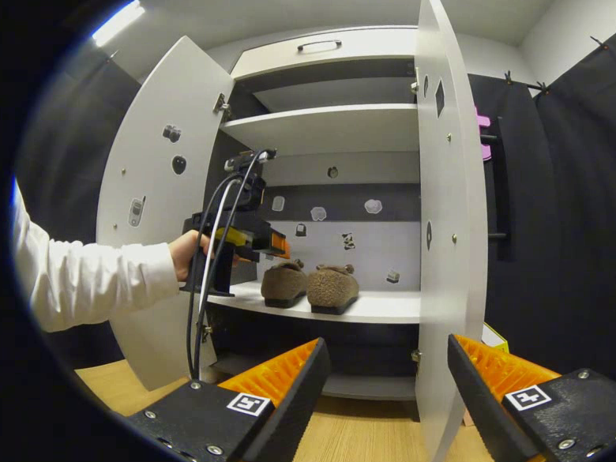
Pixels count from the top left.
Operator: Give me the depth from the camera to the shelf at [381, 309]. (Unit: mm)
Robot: approx. 457 mm
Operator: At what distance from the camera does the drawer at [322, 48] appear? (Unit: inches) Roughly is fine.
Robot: approx. 19 in
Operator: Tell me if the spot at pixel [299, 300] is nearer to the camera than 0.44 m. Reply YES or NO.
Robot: NO
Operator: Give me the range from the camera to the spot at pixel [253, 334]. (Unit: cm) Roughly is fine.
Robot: approx. 72 cm
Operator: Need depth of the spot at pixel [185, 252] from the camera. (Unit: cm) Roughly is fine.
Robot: approx. 34 cm
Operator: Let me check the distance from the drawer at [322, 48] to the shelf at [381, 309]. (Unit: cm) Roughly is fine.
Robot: approx. 71 cm
